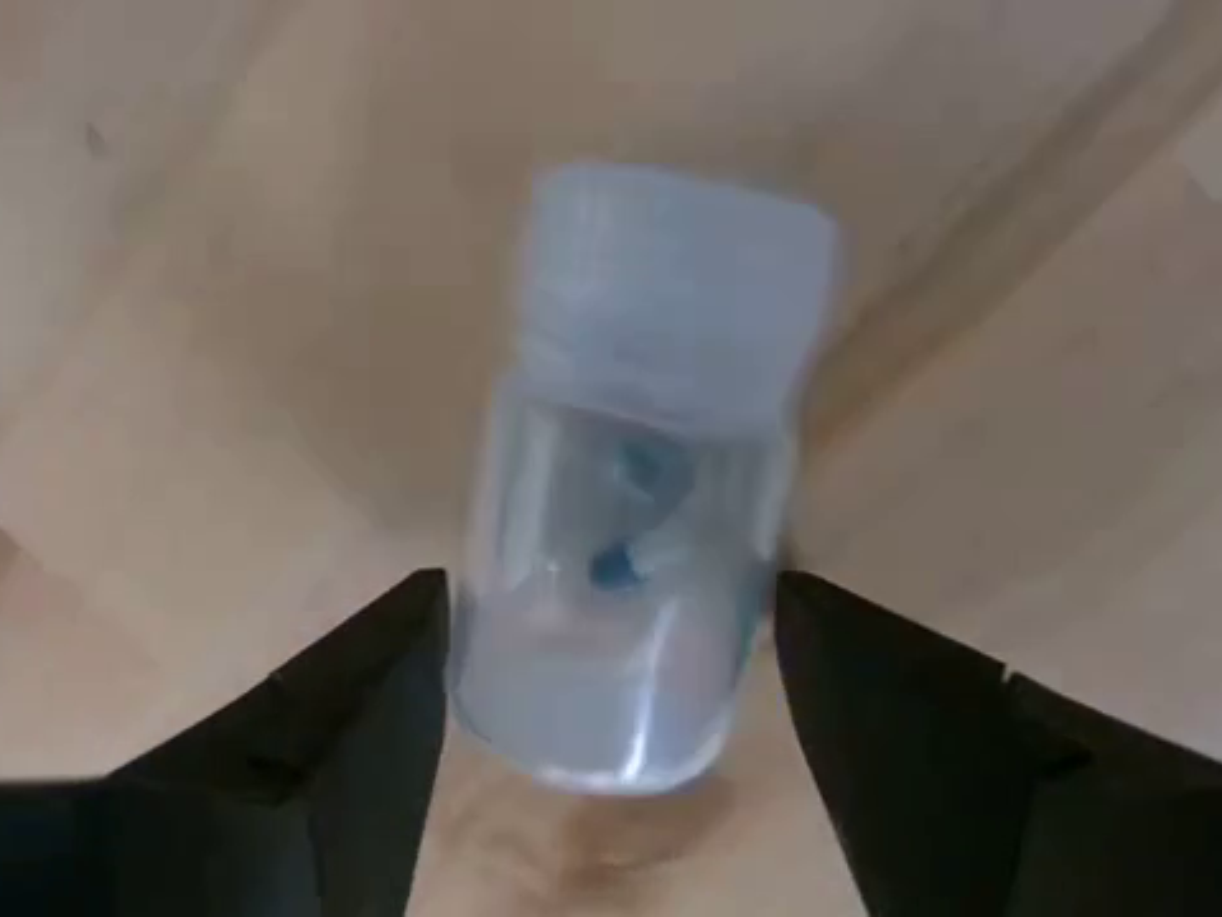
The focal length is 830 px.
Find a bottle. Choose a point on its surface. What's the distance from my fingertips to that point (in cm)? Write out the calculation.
Where the fingertips would meet: at (625, 601), depth: about 10.9 cm
Bottle: at (675, 263), depth: about 9.8 cm
Forward = object depth - fingertip depth = 9.8 - 10.9 = -1.1 cm
Right of the fingertips: about 0.5 cm
Down from the fingertips: about -4.2 cm
Distance = sqrt(forward^2 + right^2 + down^2) = sqrt((-1.1)^2 + 0.5^2 + (-4.2)^2) = 4.4 cm
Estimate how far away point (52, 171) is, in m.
0.116
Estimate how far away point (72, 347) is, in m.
0.123
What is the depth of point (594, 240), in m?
0.099
